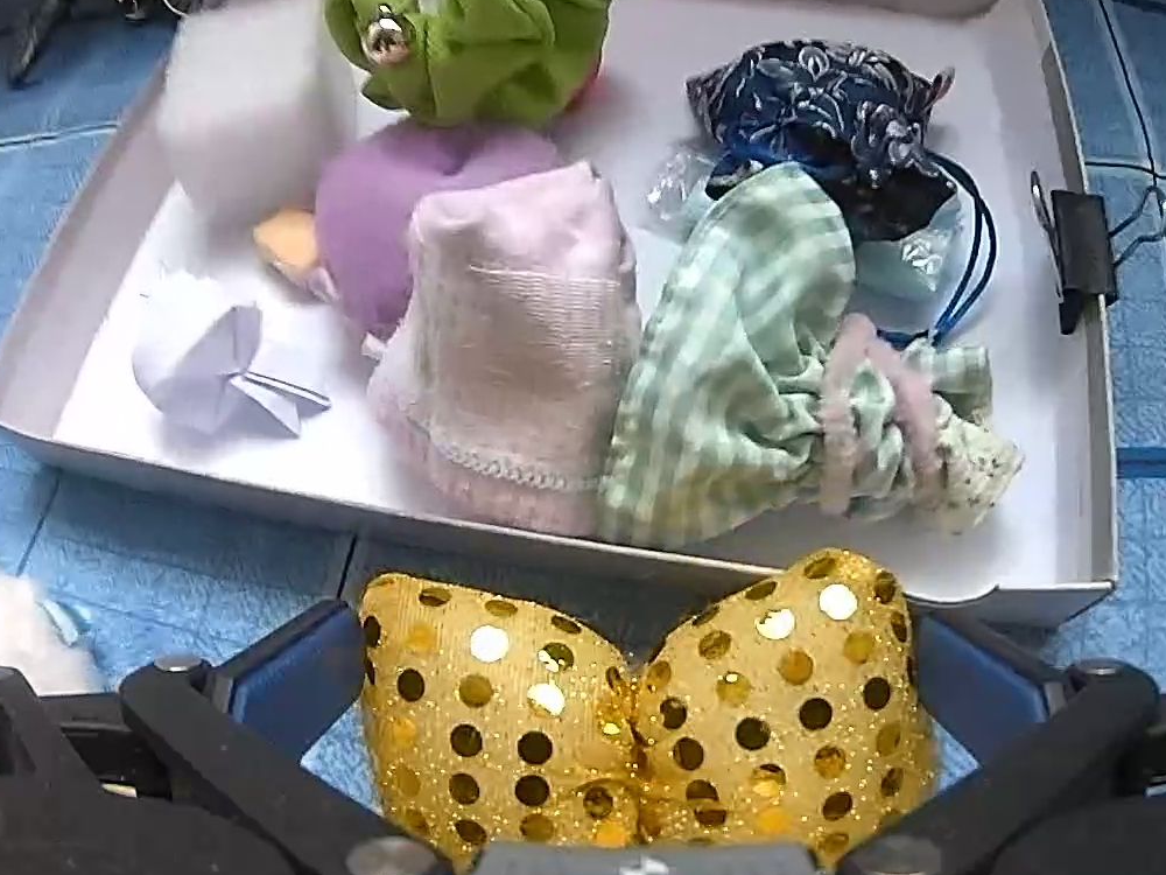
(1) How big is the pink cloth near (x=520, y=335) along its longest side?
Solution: roughly 7.2 cm
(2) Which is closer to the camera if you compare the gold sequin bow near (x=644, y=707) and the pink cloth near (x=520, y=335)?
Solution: the gold sequin bow
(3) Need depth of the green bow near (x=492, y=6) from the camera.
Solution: roughly 20.4 cm
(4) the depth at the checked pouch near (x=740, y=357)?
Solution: roughly 15.8 cm
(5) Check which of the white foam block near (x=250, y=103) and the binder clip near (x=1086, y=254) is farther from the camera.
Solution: the white foam block
